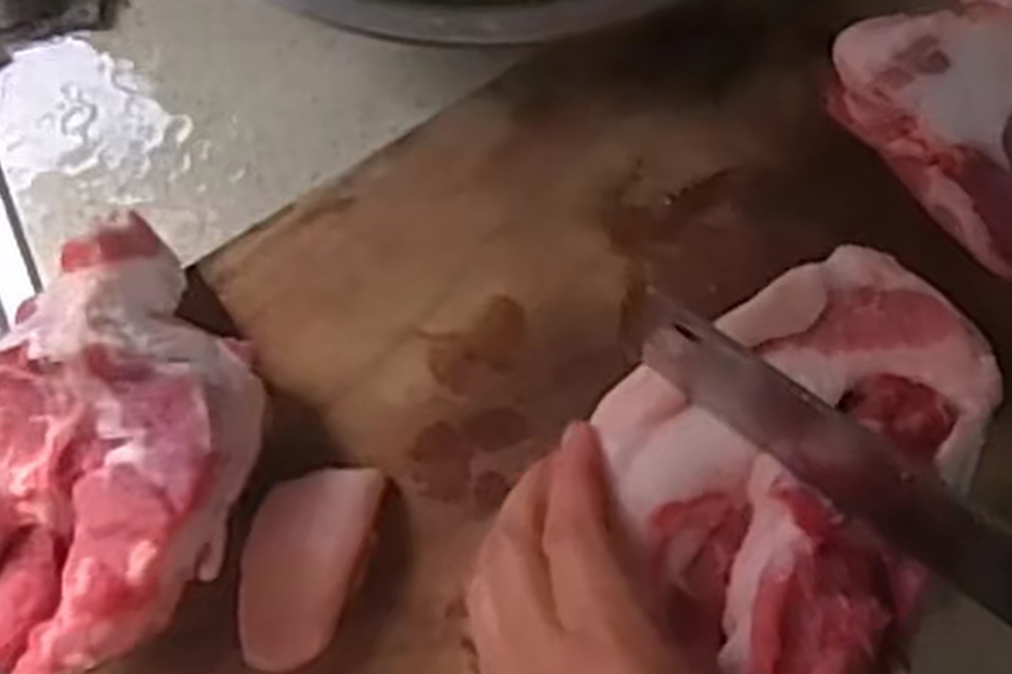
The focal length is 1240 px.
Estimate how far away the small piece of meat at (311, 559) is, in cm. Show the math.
Endpoints: (335, 468), (266, 673)
True span ≈ 7.0 cm
Span in the image = √((335 − 266)² + (673 − 468)²) = 216 px
Distance from the camera = focal length × true span ÷ span in the image = 1240 × 7.0 ÷ 216 = 40.2 cm
